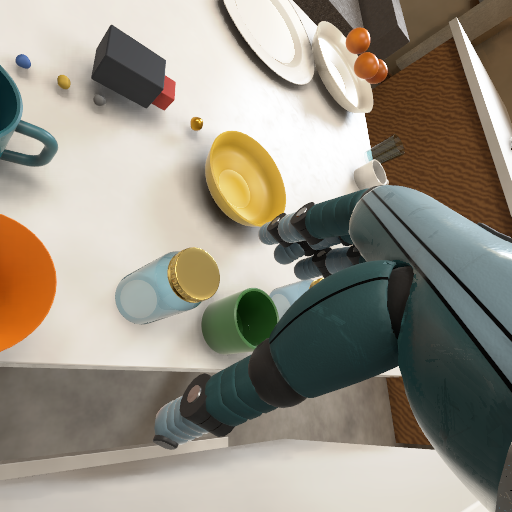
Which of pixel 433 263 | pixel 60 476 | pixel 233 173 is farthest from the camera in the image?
pixel 233 173

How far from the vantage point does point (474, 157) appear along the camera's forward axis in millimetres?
2103

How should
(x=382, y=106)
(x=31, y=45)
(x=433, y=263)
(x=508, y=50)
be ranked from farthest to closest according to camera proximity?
(x=508, y=50), (x=382, y=106), (x=31, y=45), (x=433, y=263)

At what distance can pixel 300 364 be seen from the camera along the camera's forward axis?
85 mm

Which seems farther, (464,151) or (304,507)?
(464,151)

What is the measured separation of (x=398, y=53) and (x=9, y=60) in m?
4.07

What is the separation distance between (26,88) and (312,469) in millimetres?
493

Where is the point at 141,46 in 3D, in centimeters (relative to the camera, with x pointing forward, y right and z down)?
(43.5, -13.8, -25.3)

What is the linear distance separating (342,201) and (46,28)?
479 mm

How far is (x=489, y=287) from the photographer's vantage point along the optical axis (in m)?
0.06

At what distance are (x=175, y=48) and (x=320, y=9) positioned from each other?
1760mm

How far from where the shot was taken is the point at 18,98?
0.963ft

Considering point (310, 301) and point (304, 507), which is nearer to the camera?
point (310, 301)

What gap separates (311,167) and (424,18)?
11.426 ft

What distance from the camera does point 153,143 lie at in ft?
1.61

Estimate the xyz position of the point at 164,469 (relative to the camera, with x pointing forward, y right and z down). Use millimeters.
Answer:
(371, -94, 220)

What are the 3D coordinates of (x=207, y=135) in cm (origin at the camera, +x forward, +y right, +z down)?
(57.1, -7.7, -19.1)

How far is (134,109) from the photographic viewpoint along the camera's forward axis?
48.4 cm

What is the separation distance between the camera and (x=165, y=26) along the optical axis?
576mm

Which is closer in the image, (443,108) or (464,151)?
(464,151)

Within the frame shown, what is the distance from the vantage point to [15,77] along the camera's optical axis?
38.5 centimetres

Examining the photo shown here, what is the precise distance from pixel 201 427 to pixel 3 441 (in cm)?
103.5

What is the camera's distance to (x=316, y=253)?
0.19 metres
